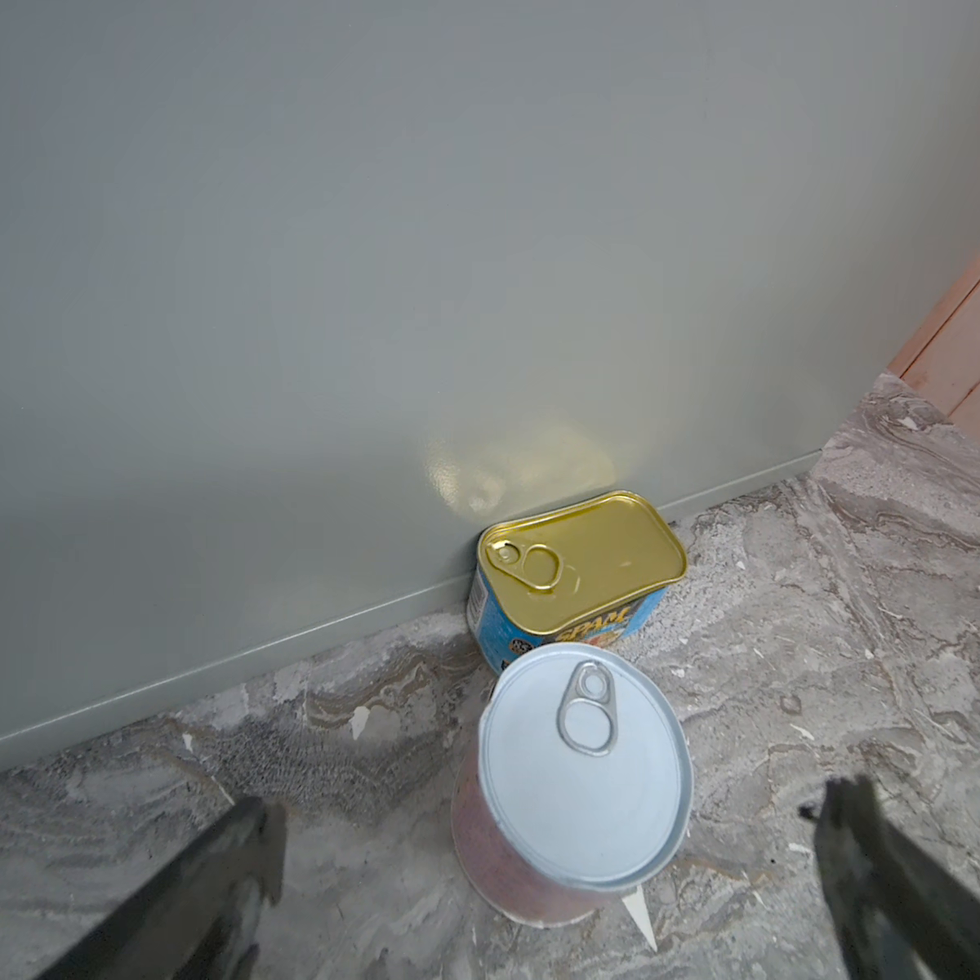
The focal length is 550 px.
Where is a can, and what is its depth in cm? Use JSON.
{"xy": [577, 777], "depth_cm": 18.0}
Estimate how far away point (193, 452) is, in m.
0.146
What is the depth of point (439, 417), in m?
0.185
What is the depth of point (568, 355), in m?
0.196
